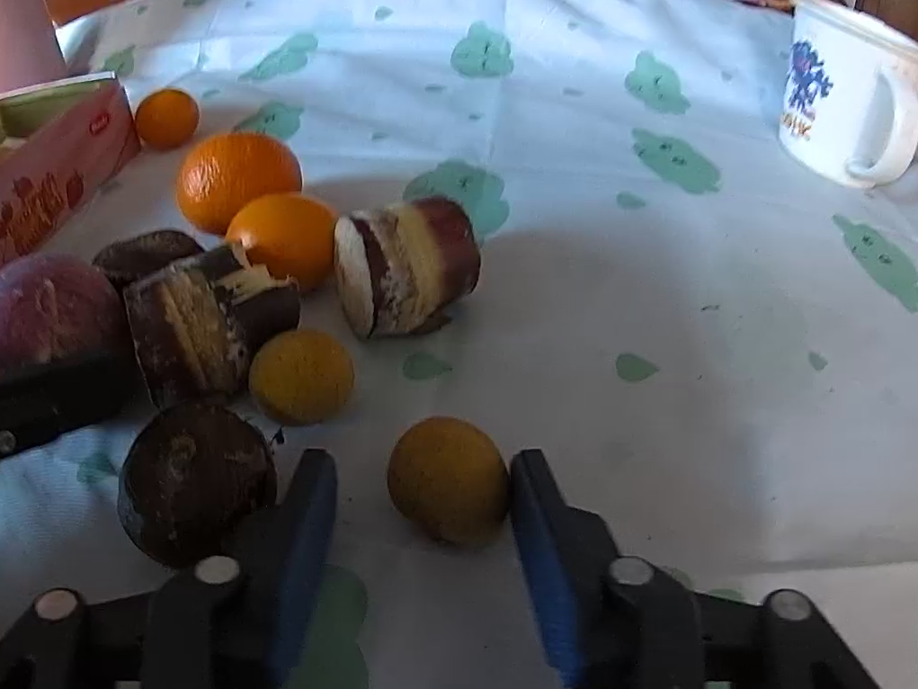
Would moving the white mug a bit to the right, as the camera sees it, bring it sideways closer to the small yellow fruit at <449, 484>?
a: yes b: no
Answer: b
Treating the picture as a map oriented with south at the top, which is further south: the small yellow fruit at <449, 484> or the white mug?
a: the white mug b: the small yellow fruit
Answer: a
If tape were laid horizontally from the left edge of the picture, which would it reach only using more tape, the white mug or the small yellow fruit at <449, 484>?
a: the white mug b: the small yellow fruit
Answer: a
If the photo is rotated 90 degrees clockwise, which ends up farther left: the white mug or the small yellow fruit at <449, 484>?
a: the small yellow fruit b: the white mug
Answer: a
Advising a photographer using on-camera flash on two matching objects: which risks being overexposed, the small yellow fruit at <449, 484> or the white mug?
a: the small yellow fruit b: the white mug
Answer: a
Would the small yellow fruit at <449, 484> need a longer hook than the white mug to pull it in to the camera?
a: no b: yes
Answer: a
